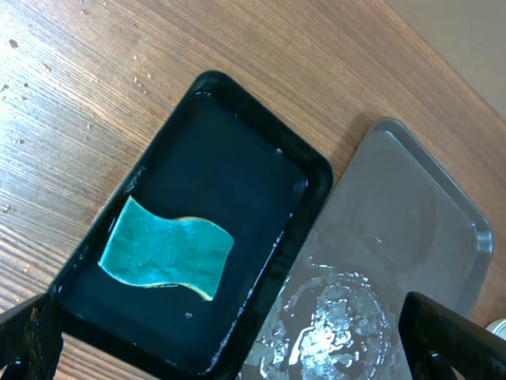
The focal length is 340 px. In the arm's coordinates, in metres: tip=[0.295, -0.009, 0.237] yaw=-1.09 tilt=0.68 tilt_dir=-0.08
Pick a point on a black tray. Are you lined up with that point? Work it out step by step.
Black tray: at (228, 170)
Spot straight below the gripper: (130, 253)
Offset right in the image ≈ 0.103 m
Offset up in the image ≈ 0.085 m
Image right, in the arm's axes = (cos(yaw), sin(yaw)) = (cos(-1.09), sin(-1.09)) = (0.462, -0.887)
Image up, in the arm's axes = (-sin(yaw), cos(yaw)) = (0.887, 0.462)
Move = offset right * image right + offset up * image up = 0.103 * (0.462, -0.887) + 0.085 * (0.887, 0.462) = (0.123, -0.052) m
Goal = tip + move = (0.295, -0.009) + (0.123, -0.052) = (0.418, -0.061) m
Length of the move = sqrt(0.123^2 + (-0.052)^2) = 0.134 m
Lined up (within 0.02 m)? 0.134 >= 0.02, so no
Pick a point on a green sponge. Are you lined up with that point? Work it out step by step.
Green sponge: at (162, 251)
Spot straight below the gripper: (130, 253)
Offset right in the image ≈ 0.029 m
Offset up in the image ≈ 0.001 m
Image right, in the arm's axes = (cos(yaw), sin(yaw)) = (cos(-1.09), sin(-1.09)) = (0.462, -0.887)
Image up, in the arm's axes = (-sin(yaw), cos(yaw)) = (0.887, 0.462)
Move = offset right * image right + offset up * image up = 0.029 * (0.462, -0.887) + 0.001 * (0.887, 0.462) = (0.014, -0.025) m
Goal = tip + move = (0.295, -0.009) + (0.014, -0.025) = (0.309, -0.034) m
Length of the move = sqrt(0.014^2 + (-0.025)^2) = 0.029 m
Lined up (within 0.02 m)? 0.029 >= 0.02, so no
